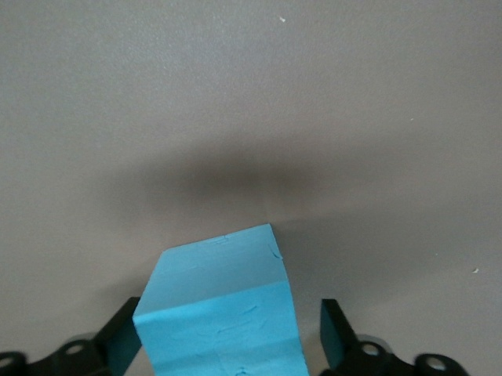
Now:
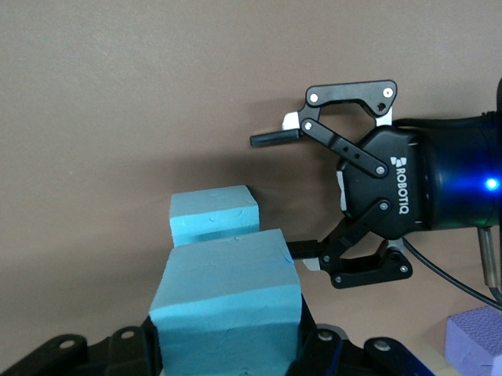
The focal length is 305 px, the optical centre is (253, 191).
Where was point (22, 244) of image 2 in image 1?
[414, 96]
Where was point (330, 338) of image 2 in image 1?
on the gripper
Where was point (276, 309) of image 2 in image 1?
moved
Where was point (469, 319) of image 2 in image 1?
out of view
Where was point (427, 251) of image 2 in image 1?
out of view
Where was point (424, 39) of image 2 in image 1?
out of view
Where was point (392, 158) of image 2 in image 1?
out of view
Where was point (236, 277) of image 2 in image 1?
moved
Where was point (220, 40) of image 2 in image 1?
out of view
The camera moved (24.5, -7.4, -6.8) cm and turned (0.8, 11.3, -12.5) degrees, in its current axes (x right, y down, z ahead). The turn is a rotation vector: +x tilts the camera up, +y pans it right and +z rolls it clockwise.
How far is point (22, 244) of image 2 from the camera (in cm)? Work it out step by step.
Same point in image 1: (414, 96)
Lens distortion: small
Without the rotation = (414, 96) rotated by (-0.8, -11.3, 12.5) degrees = (358, 136)
Parallax in x = 358 − 22 = 336 px
Pixels from centre = 358 − 253 = 105 px
Depth = (focal length × move right − pixels from centre × move ahead) ÷ parallax = (305 × 24.5 − 105 × (-6.8)) ÷ 336 = (7472.5 − (-714)) ÷ 336 = 8186.5 ÷ 336 = 24.4 cm
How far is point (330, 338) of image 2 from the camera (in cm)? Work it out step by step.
Same point in image 1: it moves with the camera, so can't triangulate
Depth ≈ 11.1 cm
